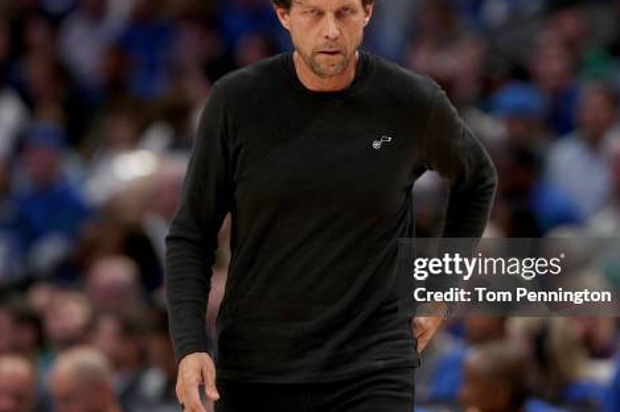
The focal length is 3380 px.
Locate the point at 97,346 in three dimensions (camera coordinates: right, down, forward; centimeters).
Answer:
(-95, 63, 1511)

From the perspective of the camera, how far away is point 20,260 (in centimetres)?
1917

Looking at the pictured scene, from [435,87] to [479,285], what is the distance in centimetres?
62

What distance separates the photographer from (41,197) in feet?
63.6

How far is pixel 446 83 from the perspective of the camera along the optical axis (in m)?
19.2

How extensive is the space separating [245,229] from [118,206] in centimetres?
1103

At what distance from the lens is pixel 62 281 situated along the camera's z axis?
17.8m

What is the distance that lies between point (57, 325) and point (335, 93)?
8.14m

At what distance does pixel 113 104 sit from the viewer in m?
21.3

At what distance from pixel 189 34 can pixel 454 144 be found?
13.9 m

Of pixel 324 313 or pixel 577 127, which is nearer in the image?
pixel 324 313

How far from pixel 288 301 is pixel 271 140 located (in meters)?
0.35

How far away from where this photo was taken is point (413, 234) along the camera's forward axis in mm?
7734

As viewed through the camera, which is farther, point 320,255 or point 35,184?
point 35,184

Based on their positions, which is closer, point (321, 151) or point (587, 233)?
point (321, 151)

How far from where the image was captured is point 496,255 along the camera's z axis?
819cm

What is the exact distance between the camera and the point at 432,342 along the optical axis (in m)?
14.6

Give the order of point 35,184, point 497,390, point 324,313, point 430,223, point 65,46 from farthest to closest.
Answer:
point 65,46 → point 35,184 → point 430,223 → point 497,390 → point 324,313

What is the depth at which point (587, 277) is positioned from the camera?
865 centimetres

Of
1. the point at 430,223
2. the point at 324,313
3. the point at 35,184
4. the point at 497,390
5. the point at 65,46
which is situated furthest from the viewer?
the point at 65,46

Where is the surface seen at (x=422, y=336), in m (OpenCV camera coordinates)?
(0.26, 0.30, 7.72)

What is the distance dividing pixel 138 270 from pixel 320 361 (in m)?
9.82

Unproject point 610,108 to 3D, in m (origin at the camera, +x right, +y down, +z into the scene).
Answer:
(1.59, -0.51, 17.87)
